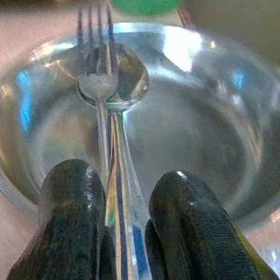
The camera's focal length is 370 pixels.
- How far off is the steel bowl near (246, 122) from whoever took this picture? I need it in centimetres. No need to be exact.
- 21 cm
- What is the true 3D distance from the steel bowl near (246, 122) to the spot at (33, 19)? I need it in centimetres. No need to be exact.
- 19 cm
- What's the depth of the spot at (33, 19) in this frame? I need it in centimetres. No need to be exact.
- 30 cm
- Work out how far the spot at (117, 277) is from the camera's viewpoint. I need it in centimetres. No need to be exact.
- 8 cm
